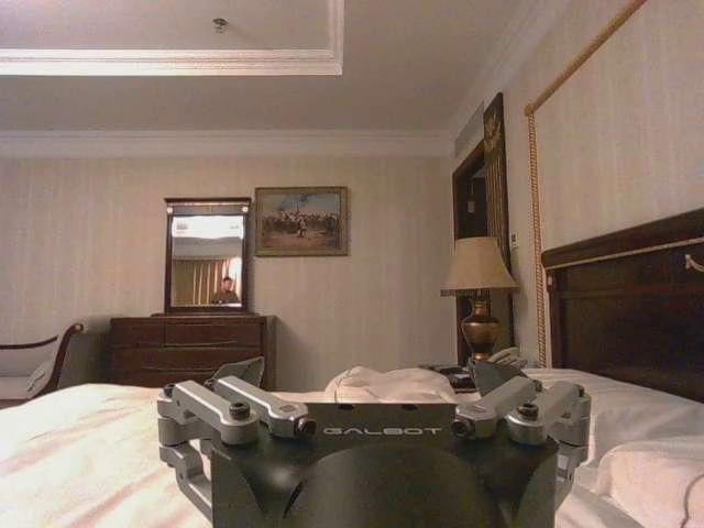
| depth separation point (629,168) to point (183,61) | 129 cm. |
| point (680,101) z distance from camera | 124 cm. |
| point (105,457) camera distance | 92 cm. |
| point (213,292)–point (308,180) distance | 122 cm. |
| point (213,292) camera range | 354 cm. |
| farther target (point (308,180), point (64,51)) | Point (308,180). |
